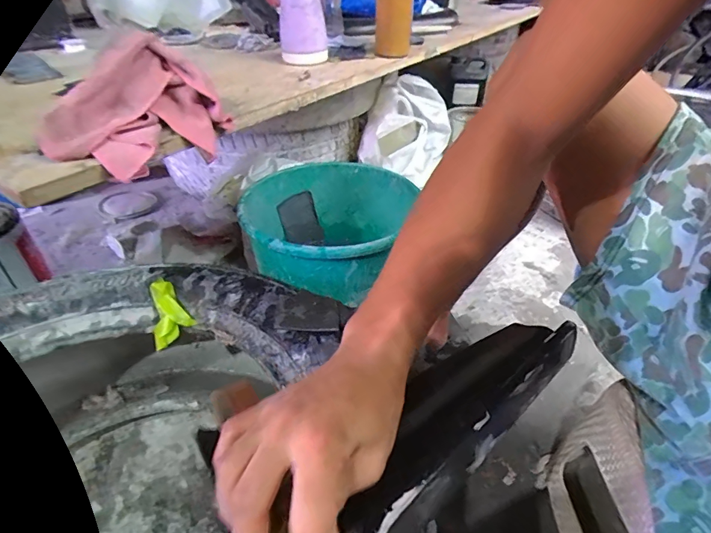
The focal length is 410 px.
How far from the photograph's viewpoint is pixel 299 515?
8.60 inches

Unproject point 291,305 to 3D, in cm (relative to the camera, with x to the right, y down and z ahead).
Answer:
(-7.3, 4.5, 46.9)

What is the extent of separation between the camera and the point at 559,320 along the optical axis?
2.573 feet

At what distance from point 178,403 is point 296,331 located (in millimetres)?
272

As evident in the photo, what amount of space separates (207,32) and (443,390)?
97.9 cm

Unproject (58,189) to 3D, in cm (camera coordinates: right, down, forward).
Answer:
(-29.2, -7.5, 40.4)

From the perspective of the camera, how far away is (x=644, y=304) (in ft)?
1.28

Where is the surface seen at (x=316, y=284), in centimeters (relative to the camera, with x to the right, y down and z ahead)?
(-5.4, 2.5, 56.9)

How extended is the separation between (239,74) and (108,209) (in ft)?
2.10

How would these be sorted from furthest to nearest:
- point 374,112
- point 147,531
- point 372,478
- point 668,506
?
point 374,112
point 147,531
point 668,506
point 372,478

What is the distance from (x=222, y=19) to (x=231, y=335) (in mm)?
935

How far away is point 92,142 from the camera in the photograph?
1.371 ft

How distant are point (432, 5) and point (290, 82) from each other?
2.403 ft

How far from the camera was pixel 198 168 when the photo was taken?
1.07 m

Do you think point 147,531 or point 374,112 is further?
point 374,112

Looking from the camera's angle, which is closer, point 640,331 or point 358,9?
point 640,331

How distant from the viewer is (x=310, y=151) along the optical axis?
3.579ft

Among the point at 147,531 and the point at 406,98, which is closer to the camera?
the point at 147,531

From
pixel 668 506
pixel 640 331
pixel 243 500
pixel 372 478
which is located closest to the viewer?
pixel 243 500

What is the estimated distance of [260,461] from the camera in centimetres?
23.5

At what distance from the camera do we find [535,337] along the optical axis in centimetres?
39.1

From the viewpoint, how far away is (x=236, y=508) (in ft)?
0.73

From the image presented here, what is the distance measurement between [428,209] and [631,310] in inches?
9.10
